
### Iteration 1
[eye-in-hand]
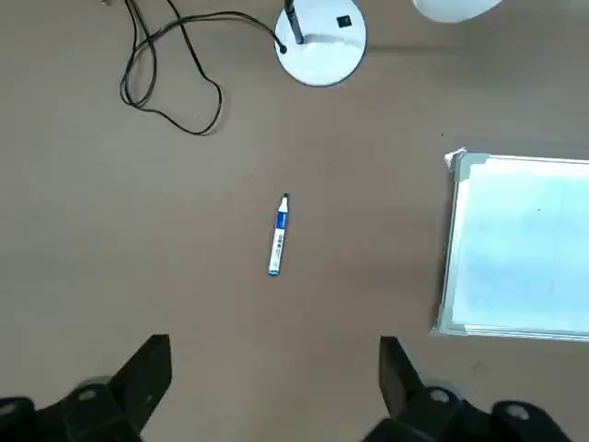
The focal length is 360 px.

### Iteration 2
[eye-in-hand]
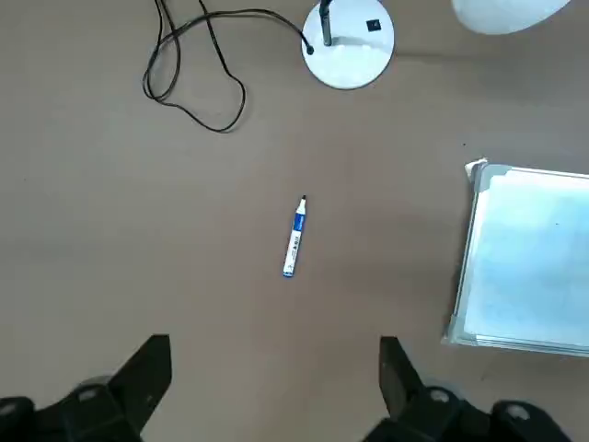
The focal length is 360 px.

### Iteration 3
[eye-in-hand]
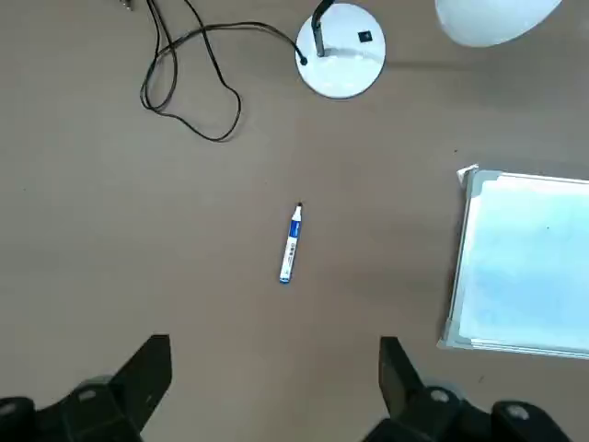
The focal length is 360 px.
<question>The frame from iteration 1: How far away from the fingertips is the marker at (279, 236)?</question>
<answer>Approximately 0.425 meters</answer>
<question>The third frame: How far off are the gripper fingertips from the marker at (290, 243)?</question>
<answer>Approximately 0.431 meters</answer>
